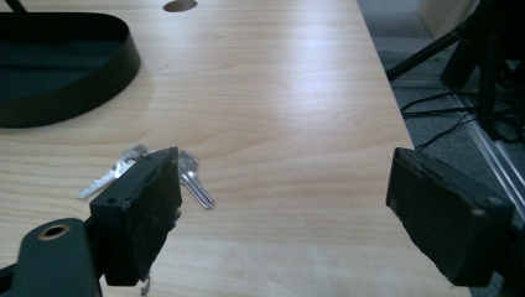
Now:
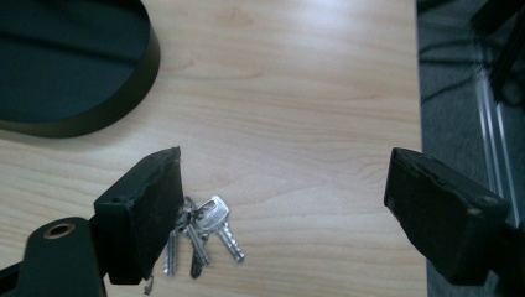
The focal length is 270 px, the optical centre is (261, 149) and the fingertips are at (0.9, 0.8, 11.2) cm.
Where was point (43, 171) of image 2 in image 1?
[10, 153]
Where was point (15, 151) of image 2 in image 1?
out of view
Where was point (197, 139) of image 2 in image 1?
[169, 113]
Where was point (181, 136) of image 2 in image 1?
[154, 113]
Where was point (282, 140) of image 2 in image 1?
[253, 105]
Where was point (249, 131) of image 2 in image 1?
[220, 102]
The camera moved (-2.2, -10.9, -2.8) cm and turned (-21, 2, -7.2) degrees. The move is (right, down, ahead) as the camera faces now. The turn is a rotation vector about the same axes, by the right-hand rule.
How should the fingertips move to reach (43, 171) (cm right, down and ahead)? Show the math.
Same point in image 1: (10, 153)
Lens distortion: small
Without the rotation = (10, 153) rotated by (21, -2, 7.2) degrees = (-24, 11)
Disparity in y = 11 − 171 = -160 px
Pixels from centre = 11 − 149 = -138 px
Depth = (focal length × move down − pixels from centre × move ahead) ÷ disparity = (270 × (-10.9) − (-138) × (-2.8)) ÷ (-160) = (-2943 − 386.4) ÷ (-160) = -3329.4 ÷ (-160) = 20.8 cm
Right of the camera ≈ -17.0 cm
Down from the camera ≈ 1.7 cm
From the fingertips = (right, down, depth) − fingertips = (-17.0, 1.7, 20.8) − (0.9, 0.8, 11.2) = (-17.9, 0.9, 9.6) cm
Between the fingers? no
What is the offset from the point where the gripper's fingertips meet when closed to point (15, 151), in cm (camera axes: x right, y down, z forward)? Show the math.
Same point in image 1: out of view, so can't triangulate
Depth ≈ 21.2 cm
Right of the camera ≈ -19.5 cm
Down from the camera ≈ 0.2 cm
From the fingertips = (right, down, depth) − fingertips = (-19.5, 0.2, 21.2) − (0.9, 0.8, 11.2) = (-20.4, -0.6, 10.0) cm
Between the fingers? no
